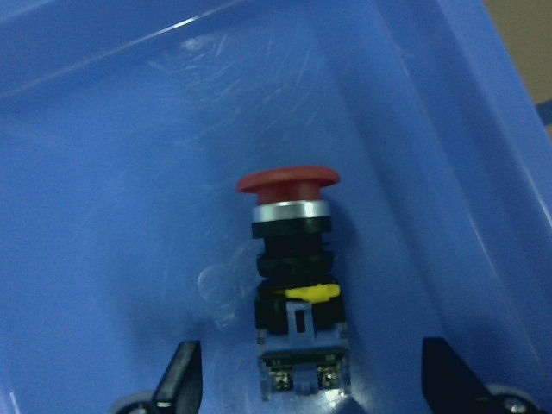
Depth reading at the point at 365,398, in m? Roughly is fine.
approx. 0.16m
Depth to the point at 81,244, please. Answer in m. Roughly is fine.
approx. 0.17m
How far away does the point at 537,264 sit from the point where this was shot, in m? Roughly is fine.
approx. 0.15m
Identify whichever of the point at 467,13 and the point at 21,191 lies farther from the camera.
the point at 21,191
Give me the depth of the point at 196,122. Answer in m. Roughly is fine.
approx. 0.17m
Work out how far the point at 310,348 is from the camera's viewpoint. Answer in m. Roughly is fine.
approx. 0.13m
